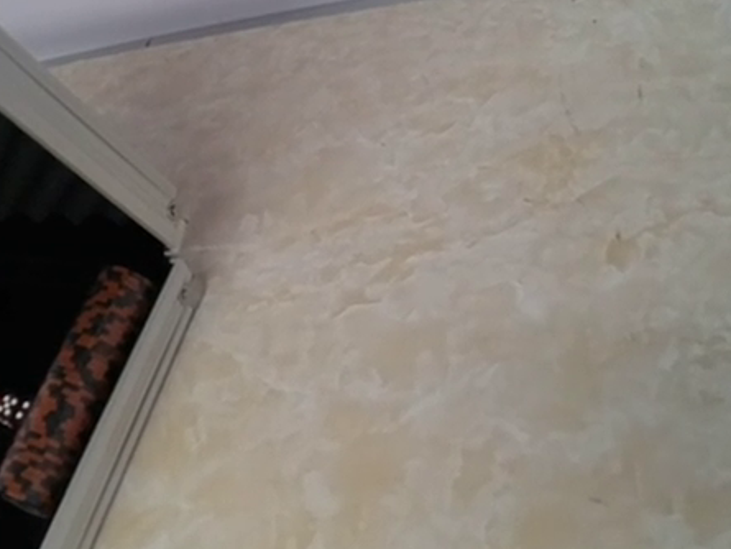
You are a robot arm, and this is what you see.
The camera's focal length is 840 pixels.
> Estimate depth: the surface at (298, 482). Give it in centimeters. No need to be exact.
About 39cm.
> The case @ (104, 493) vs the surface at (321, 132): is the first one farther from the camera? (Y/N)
N
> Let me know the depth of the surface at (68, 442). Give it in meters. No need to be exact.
0.40m.
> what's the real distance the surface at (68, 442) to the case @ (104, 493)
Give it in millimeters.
Looks like 32mm.
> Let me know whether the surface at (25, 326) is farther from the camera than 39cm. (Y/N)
Y
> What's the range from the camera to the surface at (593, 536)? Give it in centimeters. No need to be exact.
Somewhere near 33cm.
